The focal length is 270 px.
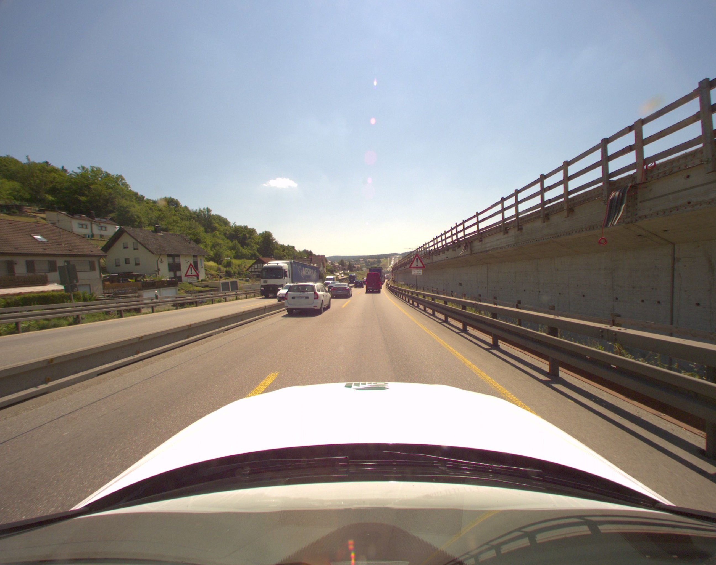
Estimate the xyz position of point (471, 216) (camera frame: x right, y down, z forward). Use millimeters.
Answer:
(6368, -3710, 15733)

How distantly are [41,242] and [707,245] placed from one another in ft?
161

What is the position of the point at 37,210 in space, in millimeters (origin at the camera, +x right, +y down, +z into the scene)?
(-87659, -18640, 72064)

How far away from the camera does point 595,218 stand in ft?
24.7

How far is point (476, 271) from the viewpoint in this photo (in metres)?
18.4

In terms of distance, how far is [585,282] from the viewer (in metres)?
9.27

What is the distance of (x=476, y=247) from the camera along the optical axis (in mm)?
15740

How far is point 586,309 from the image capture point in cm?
930

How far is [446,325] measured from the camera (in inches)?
370

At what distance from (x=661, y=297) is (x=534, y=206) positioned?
4.61 meters

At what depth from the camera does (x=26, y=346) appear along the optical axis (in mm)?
7277

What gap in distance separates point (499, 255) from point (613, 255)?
5.77 meters

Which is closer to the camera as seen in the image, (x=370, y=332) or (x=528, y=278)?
(x=370, y=332)

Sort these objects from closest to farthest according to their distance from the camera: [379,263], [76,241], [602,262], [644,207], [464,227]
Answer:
1. [644,207]
2. [602,262]
3. [464,227]
4. [76,241]
5. [379,263]

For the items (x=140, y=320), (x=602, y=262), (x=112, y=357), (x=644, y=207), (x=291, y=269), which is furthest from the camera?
(x=291, y=269)

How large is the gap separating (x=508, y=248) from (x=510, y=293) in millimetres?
3014

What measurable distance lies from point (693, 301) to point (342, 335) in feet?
28.0

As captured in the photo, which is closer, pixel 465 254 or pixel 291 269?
pixel 465 254

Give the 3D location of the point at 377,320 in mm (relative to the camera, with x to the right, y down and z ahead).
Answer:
(552, 1551, 10467)

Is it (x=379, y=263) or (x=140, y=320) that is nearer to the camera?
(x=140, y=320)

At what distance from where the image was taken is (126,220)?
78587mm

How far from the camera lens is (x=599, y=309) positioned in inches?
344

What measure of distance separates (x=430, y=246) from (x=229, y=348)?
22.7 metres
